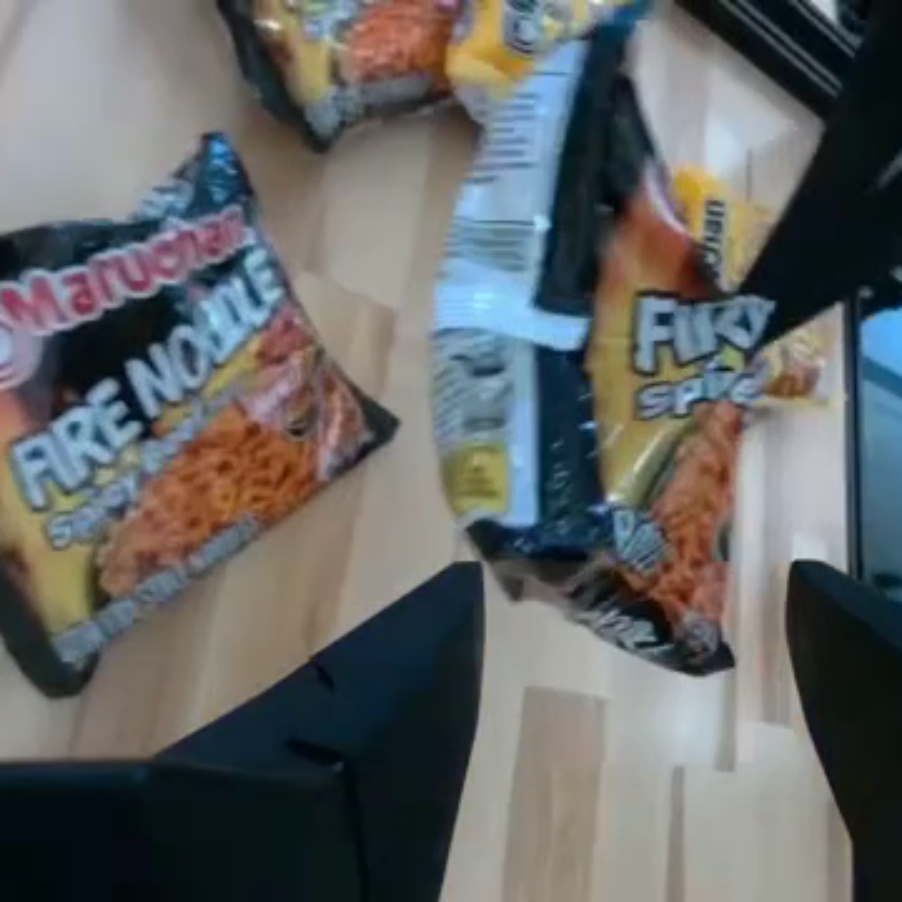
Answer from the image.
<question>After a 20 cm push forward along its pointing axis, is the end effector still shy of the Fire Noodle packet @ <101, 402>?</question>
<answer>nope</answer>
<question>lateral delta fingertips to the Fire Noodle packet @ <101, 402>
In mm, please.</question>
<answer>141 mm to the left to line up with the Fire Noodle packet @ <101, 402>.</answer>
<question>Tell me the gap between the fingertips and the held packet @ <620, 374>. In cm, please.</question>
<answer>Around 6 cm, I'd say.</answer>
